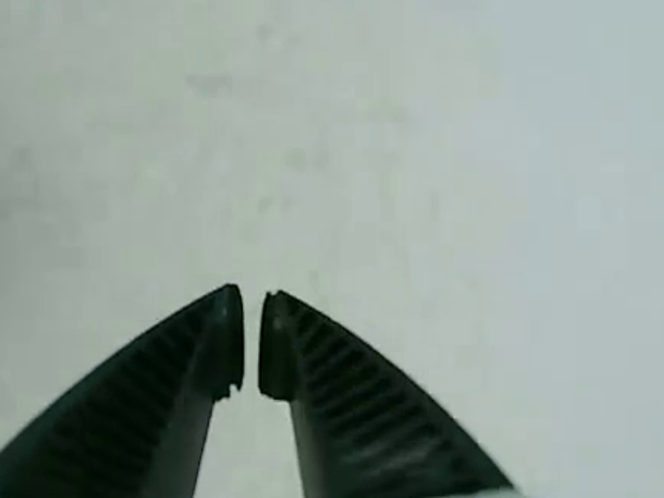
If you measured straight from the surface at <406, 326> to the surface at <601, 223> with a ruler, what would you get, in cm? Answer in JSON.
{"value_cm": 10.5}
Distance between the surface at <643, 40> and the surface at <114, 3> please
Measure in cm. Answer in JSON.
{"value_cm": 24.9}
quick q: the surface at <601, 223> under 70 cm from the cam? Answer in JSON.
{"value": true}
